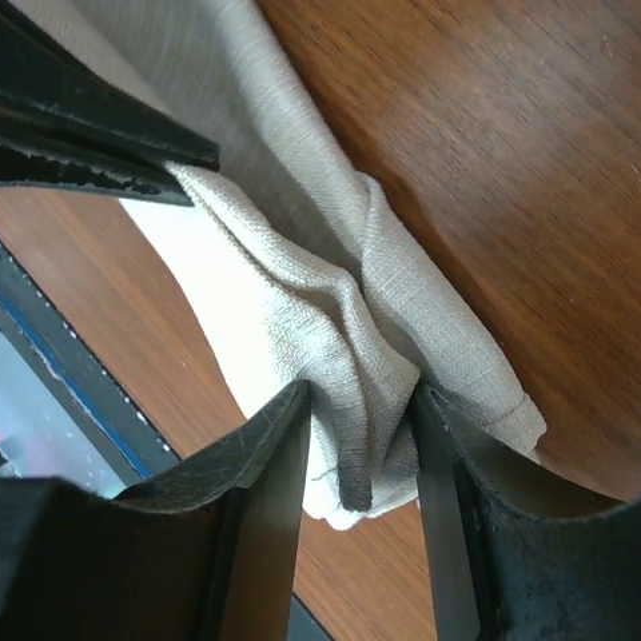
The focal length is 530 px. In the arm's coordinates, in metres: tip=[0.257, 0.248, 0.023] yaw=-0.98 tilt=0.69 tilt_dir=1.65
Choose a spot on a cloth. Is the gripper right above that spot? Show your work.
Cloth: at (302, 274)
Spot straight below the gripper: (359, 392)
Error right in the picture ≈ -0.008 m
Error up in the picture ≈ 0.040 m
Picture right, in the arm's axes = (cos(yaw), sin(yaw)) = (cos(-0.98), sin(-0.98)) = (0.557, -0.830)
Picture up, in the arm's axes = (-sin(yaw), cos(yaw)) = (0.830, 0.557)
Move = error right · picture right + error up · picture up = -0.008 · (0.557, -0.830) + 0.040 · (0.830, 0.557) = (0.029, 0.029) m
New position = tip + move = (0.257, 0.248) + (0.029, 0.029) = (0.286, 0.277) m
Distance to move = √(0.029² + 0.029²) = 0.041 m
Lined up (within 0.02 m)? 0.041 ≥ 0.02, so no
